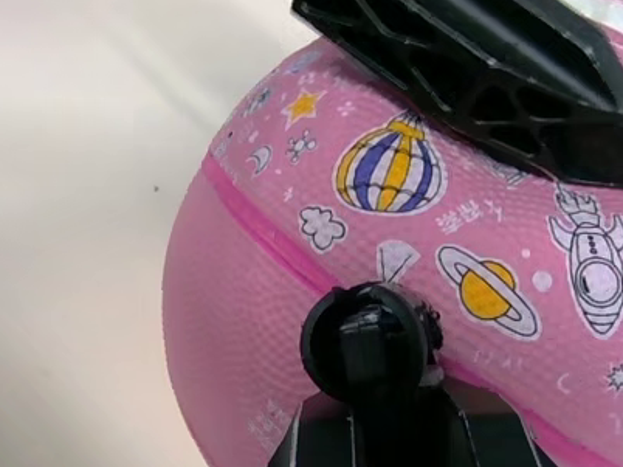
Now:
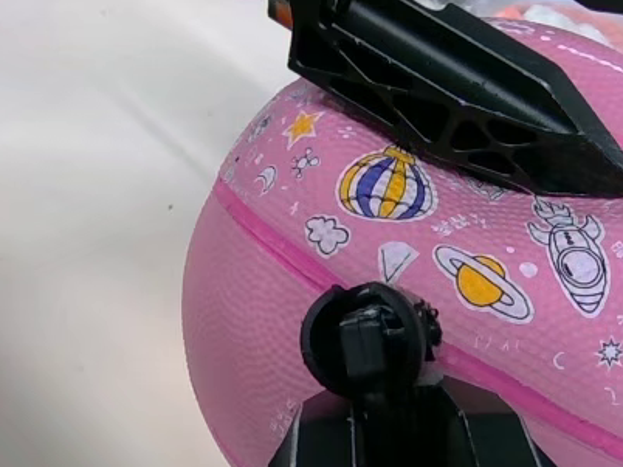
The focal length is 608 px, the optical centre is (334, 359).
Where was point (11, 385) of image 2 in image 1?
out of view
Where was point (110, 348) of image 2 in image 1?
[83, 349]
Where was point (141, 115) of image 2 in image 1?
[132, 79]
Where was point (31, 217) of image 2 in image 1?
[4, 194]
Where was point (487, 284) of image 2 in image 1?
moved
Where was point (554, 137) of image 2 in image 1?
moved
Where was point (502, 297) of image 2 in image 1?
moved
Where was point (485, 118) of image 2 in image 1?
moved
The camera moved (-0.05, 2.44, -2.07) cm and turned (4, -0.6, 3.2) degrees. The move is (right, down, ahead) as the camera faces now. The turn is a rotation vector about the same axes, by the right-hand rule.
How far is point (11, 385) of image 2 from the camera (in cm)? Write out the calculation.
Match in image 1: out of view, so can't triangulate
Depth ~ 25.2 cm
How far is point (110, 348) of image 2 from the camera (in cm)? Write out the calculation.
Match in image 1: (83, 349)
Lens distortion: small
With the camera's turn undone = (83, 349) rotated by (-4, 0.6, -3.2) degrees = (91, 405)
Parallax in y = 405 - 348 = 57 px
Pixels from centre = 405 - 359 = 46 px
Depth = (focal length * move down - pixels from centre * move ahead) / parallax = (608 * 2.44 - 46 * (-2.07)) / 57 = (1483.52 - (-95.22)) / 57 = 1578.74 / 57 = 27.7 cm
